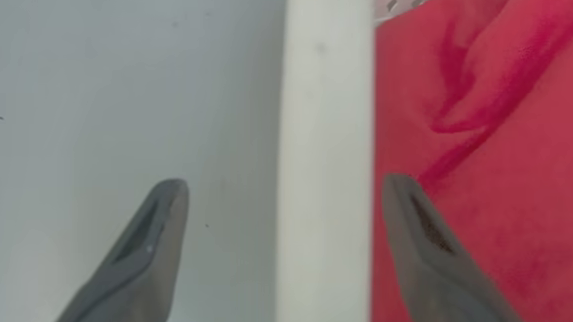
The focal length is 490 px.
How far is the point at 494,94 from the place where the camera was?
15.2 centimetres

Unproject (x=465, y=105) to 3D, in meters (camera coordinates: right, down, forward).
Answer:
(0.057, -0.018, 0.155)

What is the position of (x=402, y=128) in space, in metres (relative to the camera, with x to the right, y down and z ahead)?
(0.037, -0.011, 0.158)

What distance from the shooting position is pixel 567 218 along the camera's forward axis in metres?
0.139

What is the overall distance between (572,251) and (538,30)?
68 mm

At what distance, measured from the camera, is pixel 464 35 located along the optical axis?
16.0 centimetres

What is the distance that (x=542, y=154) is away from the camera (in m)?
0.142

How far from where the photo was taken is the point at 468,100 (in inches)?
6.07

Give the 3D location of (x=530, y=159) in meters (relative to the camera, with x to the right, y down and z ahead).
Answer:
(0.072, 0.000, 0.144)

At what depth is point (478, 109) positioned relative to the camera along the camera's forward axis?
154 mm

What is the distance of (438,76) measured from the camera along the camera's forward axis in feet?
0.529

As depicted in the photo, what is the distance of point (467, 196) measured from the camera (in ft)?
0.495

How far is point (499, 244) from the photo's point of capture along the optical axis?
0.145 metres
